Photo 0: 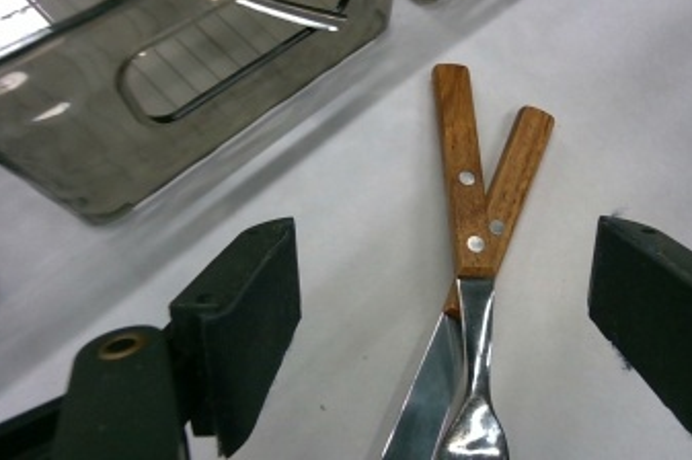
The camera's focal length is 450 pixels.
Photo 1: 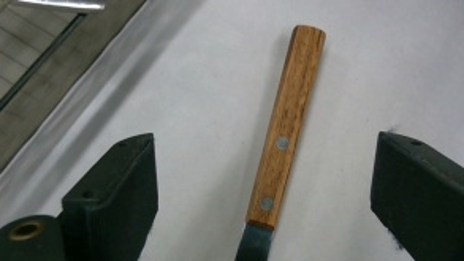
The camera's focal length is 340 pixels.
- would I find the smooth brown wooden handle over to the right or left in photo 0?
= right
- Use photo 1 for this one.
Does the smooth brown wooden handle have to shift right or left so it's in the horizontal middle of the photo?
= left
